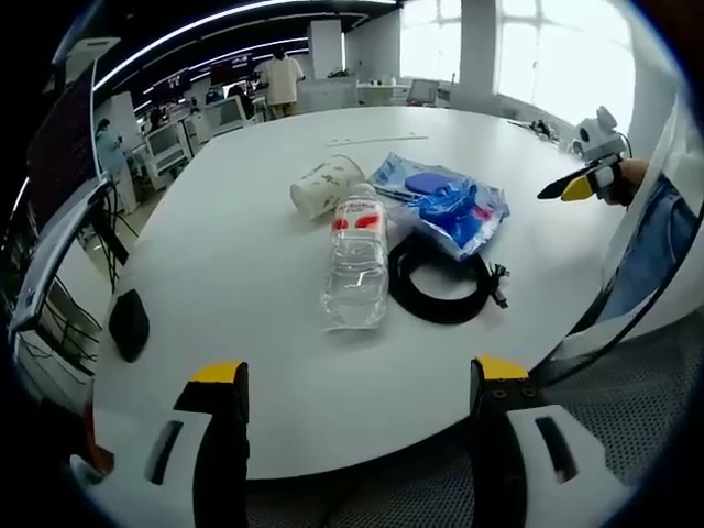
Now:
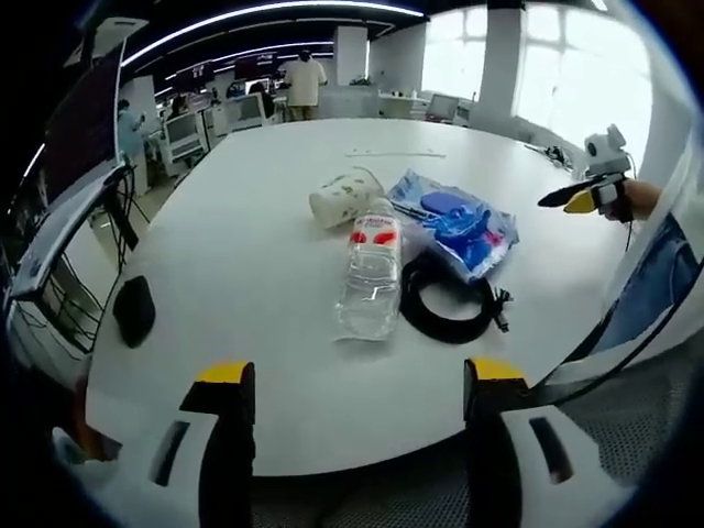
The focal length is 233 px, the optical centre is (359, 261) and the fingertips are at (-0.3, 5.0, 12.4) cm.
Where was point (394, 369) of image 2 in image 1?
[388, 357]
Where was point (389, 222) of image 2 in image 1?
[372, 205]
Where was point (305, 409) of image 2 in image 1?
[299, 407]
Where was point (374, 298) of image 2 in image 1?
[360, 284]
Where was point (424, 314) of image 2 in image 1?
[416, 296]
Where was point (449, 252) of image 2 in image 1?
[437, 230]
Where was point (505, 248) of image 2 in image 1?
[496, 222]
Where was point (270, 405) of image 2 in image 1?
[264, 405]
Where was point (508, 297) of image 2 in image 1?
[504, 272]
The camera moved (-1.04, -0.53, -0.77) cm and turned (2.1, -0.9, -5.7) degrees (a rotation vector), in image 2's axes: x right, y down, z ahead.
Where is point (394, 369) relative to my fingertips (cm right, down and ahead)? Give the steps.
In image 1: (388, 357)
Lens distortion: too large to triangulate
Depth ≈ 17.7 cm
Right of the camera ≈ 2.9 cm
Down from the camera ≈ 9.0 cm
From the fingertips = (right, down, depth) − fingertips = (2.9, 9.0, 17.7) − (-0.3, 5.0, 12.4) = (3.2, 4.0, 5.3) cm
Between the fingers? no
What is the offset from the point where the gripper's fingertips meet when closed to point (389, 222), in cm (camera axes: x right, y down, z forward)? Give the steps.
In image 1: (372, 205)
Lens distortion: small
Corrected for the turn = (372, 205) rotated by (-2.1, 0.9, 5.7) degrees = (381, 216)
Shift in x = 381 − 389 = -8 px, too small to triangulate
Depth ≈ 23.1 cm
Right of the camera = (x − centre x) × depth ÷ focal length = (389 − 359) × 23.1 ÷ 233 = 3.0 cm
Down from the camera = (y − centre y) × depth ÷ focal length = (222 − 261) × 23.1 ÷ 233 = -3.9 cm
From the fingertips = (right, down, depth) − fingertips = (3.0, -3.9, 23.1) − (-0.3, 5.0, 12.4) = (3.3, -8.9, 10.7) cm
Between the fingers? no
